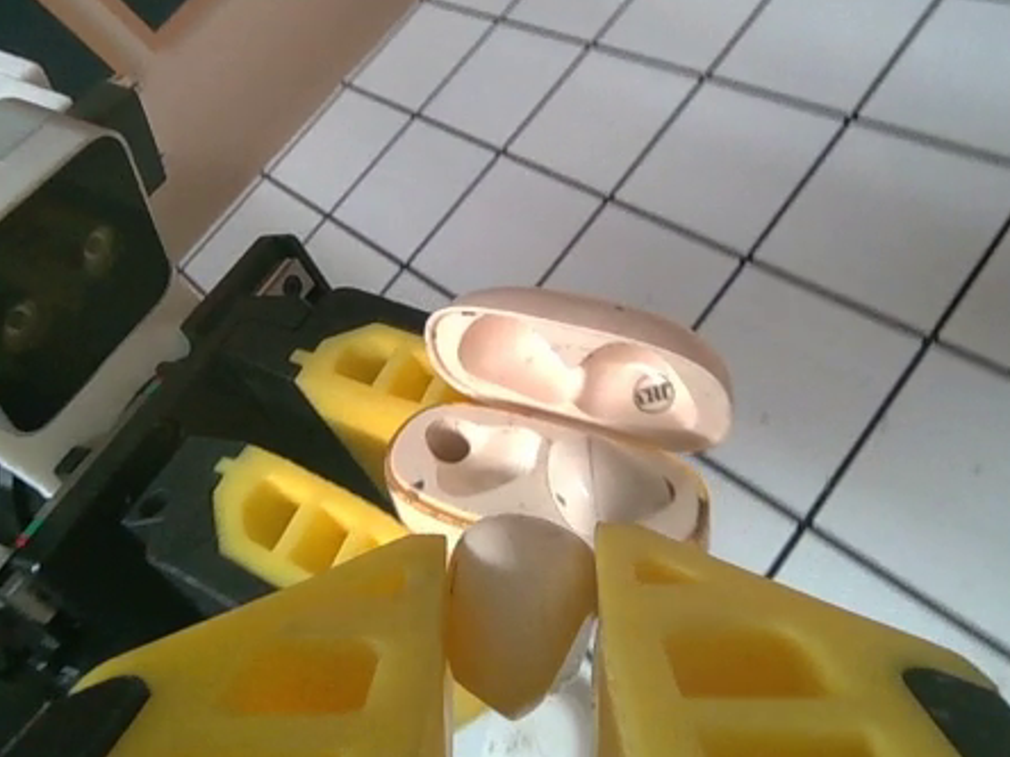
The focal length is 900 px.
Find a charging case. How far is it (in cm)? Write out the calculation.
Position in the image: (585, 387)
Endpoints: (422, 413), (730, 419)
Size in the image = sqrt((730 - 422)**2 + (419 - 413)**2) = 308 px
Real size ~ 5.1 cm
Distance = focal length * real size / size in the image = 900 * 5.1 / 308 = 14.9 cm
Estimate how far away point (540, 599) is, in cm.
8.1
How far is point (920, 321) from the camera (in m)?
0.403
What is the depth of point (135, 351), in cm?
18.5
